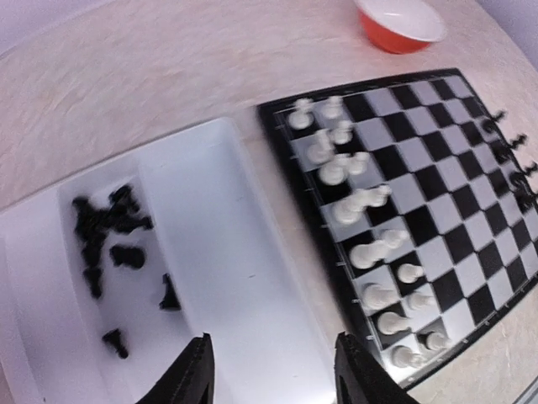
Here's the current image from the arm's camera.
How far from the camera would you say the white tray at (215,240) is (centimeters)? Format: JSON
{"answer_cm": 23.4}
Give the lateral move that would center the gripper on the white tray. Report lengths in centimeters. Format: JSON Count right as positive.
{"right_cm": -4.4}
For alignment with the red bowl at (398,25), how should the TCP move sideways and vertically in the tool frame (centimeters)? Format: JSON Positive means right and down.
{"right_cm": 17.4, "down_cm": -15.8}
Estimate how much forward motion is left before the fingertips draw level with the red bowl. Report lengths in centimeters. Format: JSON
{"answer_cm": 33.4}
